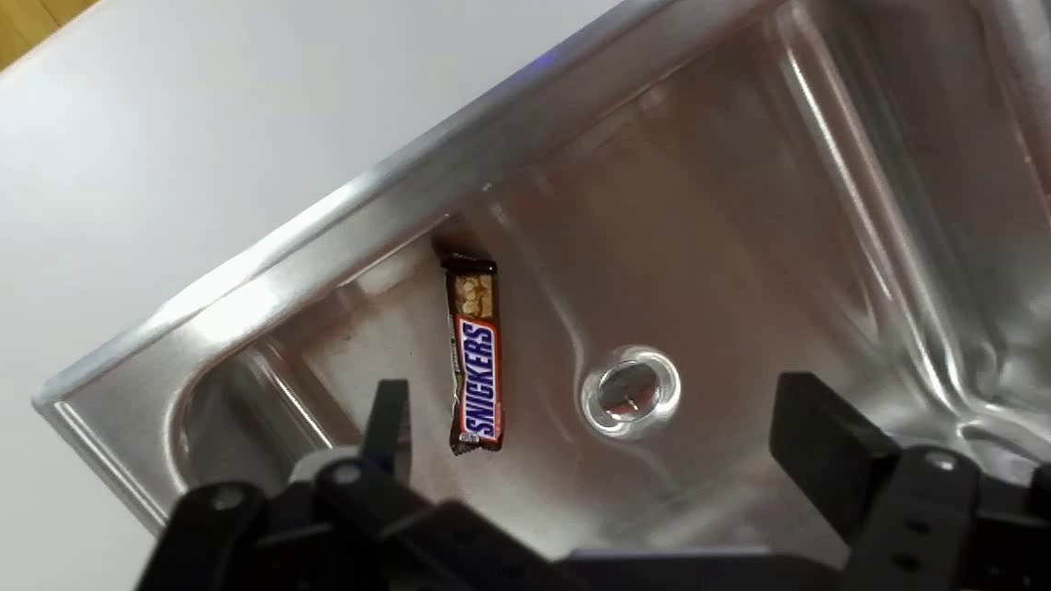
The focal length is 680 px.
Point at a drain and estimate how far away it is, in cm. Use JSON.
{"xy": [632, 385], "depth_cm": 45.4}
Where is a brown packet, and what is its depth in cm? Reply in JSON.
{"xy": [472, 274], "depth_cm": 40.1}
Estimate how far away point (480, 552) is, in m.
0.088
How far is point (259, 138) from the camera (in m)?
0.290
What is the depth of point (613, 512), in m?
0.481
